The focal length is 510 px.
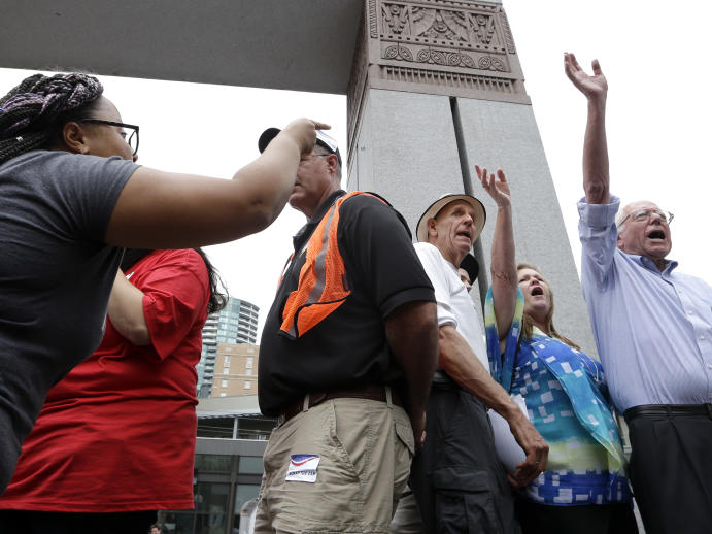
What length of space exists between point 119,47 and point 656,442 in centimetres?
585

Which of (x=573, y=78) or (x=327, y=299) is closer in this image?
(x=327, y=299)

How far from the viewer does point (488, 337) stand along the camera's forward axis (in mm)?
2433

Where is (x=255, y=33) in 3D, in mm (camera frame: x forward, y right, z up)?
(5303, -1033, 2398)

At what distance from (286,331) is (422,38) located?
3.84 m

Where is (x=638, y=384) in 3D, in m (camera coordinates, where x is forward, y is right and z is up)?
(2.17, 1.21, -0.50)

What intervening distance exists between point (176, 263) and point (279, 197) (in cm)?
97

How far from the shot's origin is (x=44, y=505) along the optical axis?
4.47ft

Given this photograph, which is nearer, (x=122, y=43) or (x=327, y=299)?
(x=327, y=299)

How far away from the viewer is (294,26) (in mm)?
5177

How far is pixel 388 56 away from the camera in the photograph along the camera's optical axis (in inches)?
173

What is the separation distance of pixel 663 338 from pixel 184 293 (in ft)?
6.58

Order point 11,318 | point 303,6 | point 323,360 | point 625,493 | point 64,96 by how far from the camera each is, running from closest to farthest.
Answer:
point 11,318, point 64,96, point 323,360, point 625,493, point 303,6

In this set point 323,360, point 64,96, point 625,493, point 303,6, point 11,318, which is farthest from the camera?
point 303,6

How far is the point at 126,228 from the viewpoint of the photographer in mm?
941

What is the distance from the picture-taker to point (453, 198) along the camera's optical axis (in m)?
2.66

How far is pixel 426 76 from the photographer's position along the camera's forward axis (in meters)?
4.35

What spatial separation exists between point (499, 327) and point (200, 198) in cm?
186

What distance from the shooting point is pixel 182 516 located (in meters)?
13.4

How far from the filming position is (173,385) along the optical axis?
167 centimetres

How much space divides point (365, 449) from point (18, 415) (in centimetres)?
82

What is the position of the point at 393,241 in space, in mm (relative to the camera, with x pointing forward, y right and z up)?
(1559, 114, 77)

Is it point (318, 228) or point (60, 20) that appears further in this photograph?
point (60, 20)
